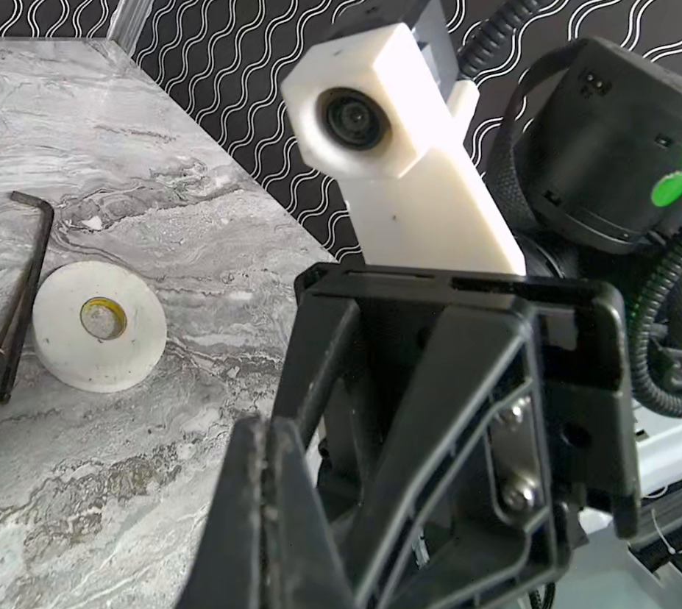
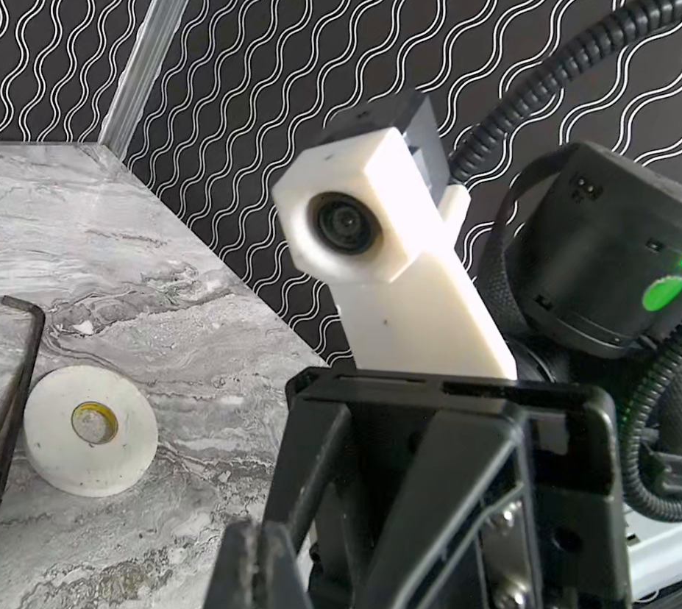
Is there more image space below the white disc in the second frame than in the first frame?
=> No
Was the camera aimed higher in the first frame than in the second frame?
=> No
